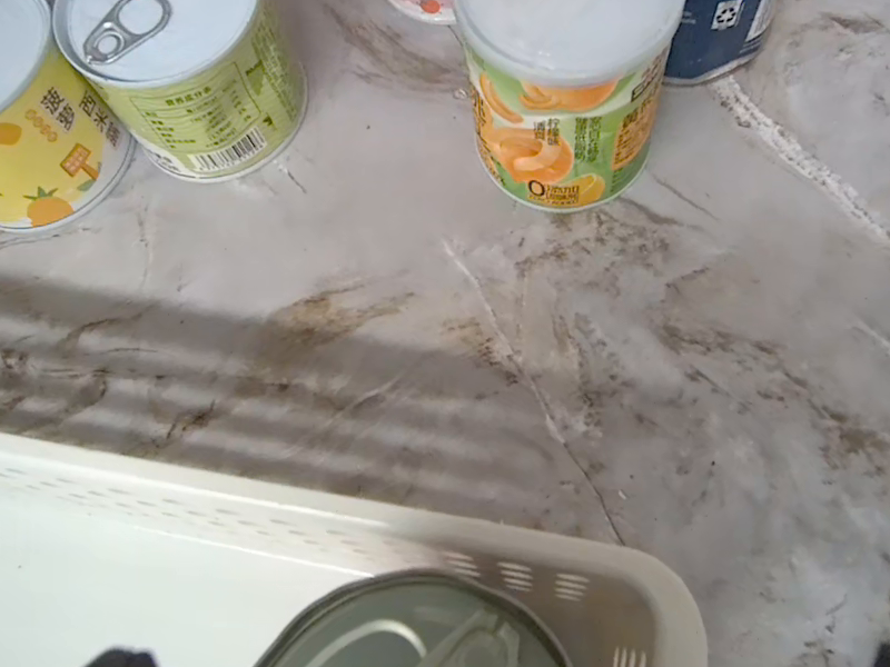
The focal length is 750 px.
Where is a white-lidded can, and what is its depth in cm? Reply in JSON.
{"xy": [167, 29], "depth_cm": 26.9}
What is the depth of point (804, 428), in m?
0.26
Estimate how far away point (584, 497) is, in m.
0.26
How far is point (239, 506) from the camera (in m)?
0.18
